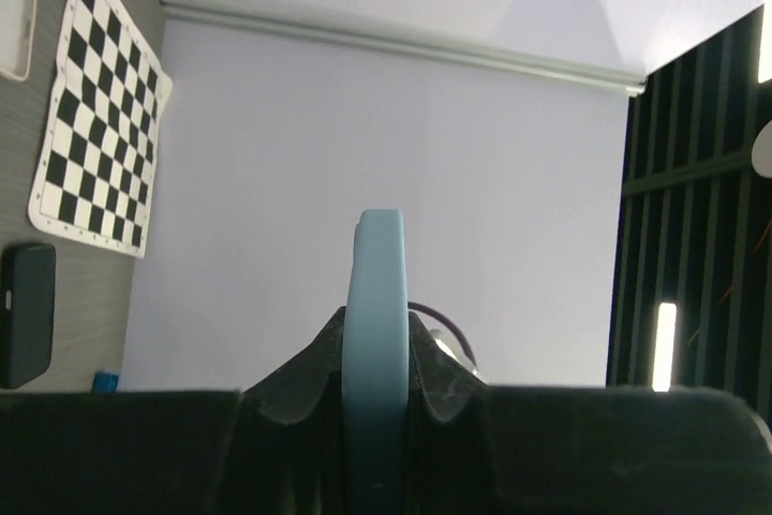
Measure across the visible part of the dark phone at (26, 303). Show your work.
Real size ≈ 15.2 cm
Opposite edges: (23, 384), (29, 243)
Apparent size = √((29 − 23)² + (384 − 243)²) = 141 px
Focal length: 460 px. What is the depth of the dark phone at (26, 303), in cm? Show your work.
Depth = focal length × real size ÷ apparent size = 460 × 15.2 ÷ 141 = 49.6 cm
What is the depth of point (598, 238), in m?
0.96
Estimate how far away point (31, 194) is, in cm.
49.2
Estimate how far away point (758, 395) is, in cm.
178.3
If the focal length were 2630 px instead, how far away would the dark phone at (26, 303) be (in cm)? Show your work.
Depth = focal length × real size ÷ apparent size = 2630 × 15.2 ÷ 141 = 283.5 cm
